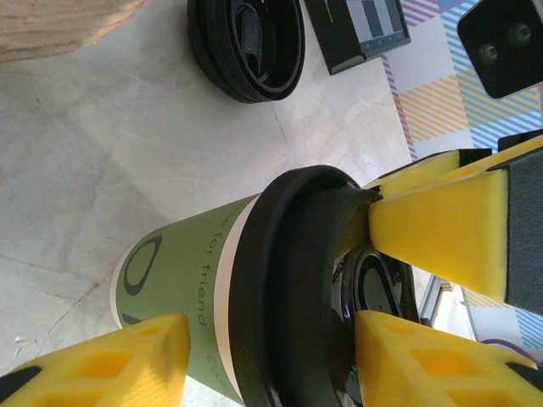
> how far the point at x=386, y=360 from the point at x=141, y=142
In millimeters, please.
Around 164 mm.
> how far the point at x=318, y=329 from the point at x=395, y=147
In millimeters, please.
Around 447 mm.
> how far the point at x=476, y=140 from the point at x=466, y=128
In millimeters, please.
Around 25 mm.
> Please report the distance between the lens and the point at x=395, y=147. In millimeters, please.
Roughly 476 mm.
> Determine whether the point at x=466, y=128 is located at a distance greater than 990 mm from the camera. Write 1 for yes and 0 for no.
0
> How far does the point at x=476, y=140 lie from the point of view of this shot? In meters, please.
Roughly 0.524 m from the viewpoint.
